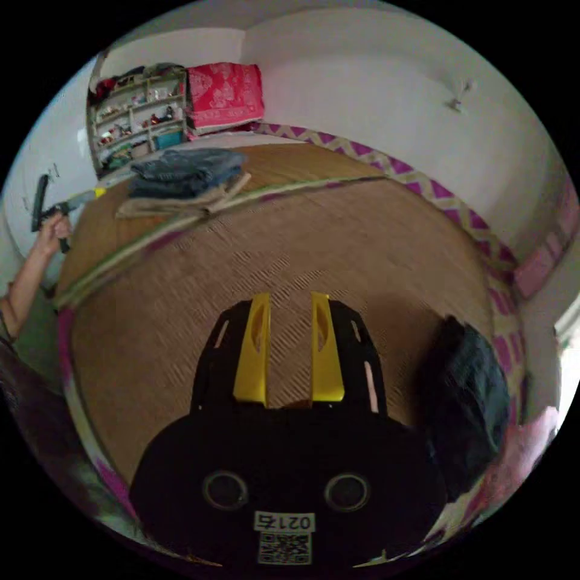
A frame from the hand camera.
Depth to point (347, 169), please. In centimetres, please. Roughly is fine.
115 cm
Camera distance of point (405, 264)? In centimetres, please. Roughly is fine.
54 cm
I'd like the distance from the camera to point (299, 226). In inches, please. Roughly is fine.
22 in
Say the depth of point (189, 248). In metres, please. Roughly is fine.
0.44 m
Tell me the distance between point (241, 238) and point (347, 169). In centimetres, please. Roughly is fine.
126 cm
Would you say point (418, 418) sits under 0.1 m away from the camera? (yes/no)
no
